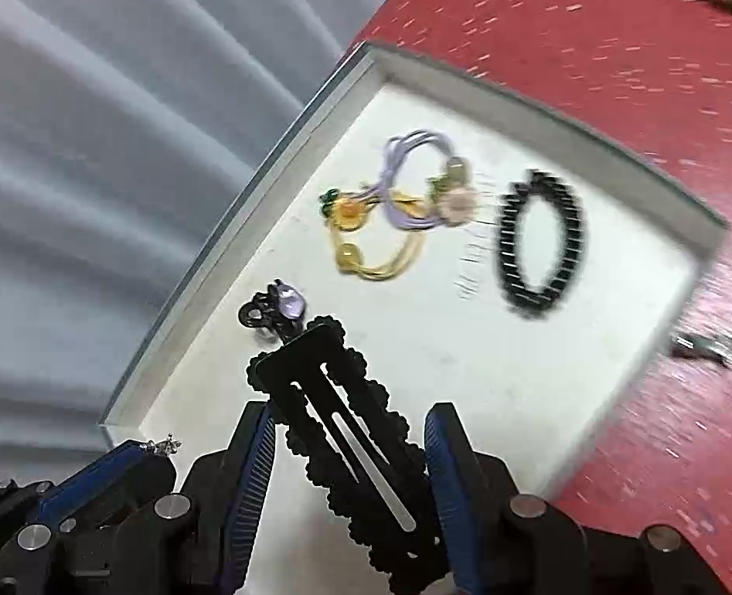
**Tell me the distance between the camera and the pale stone located at (292,300).**
24.3 cm.

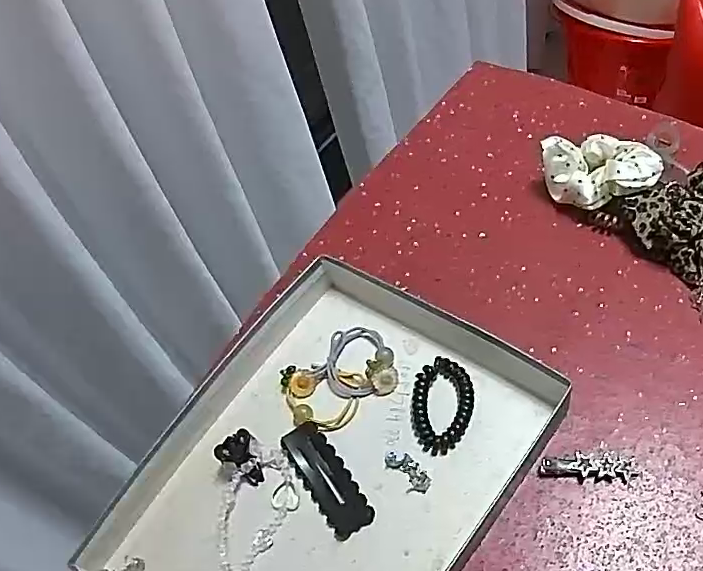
**Tell me the distance between the camera and the spot at pixel (192,329).**
68.2 cm.

